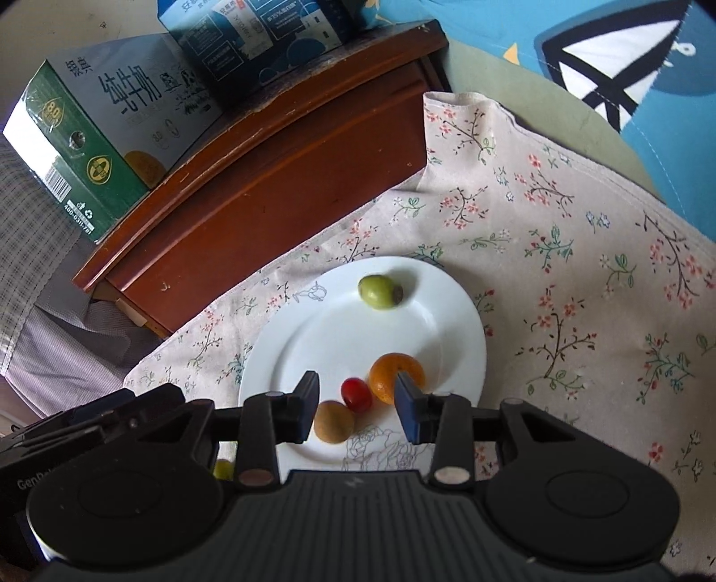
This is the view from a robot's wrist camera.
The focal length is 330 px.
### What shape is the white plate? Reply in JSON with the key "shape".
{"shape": "round"}

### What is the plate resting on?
A cloth with a floral pattern

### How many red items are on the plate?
Just one

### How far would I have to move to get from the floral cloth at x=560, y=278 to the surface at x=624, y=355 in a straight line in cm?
7.7cm.

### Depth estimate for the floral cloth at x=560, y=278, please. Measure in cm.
20.8cm.

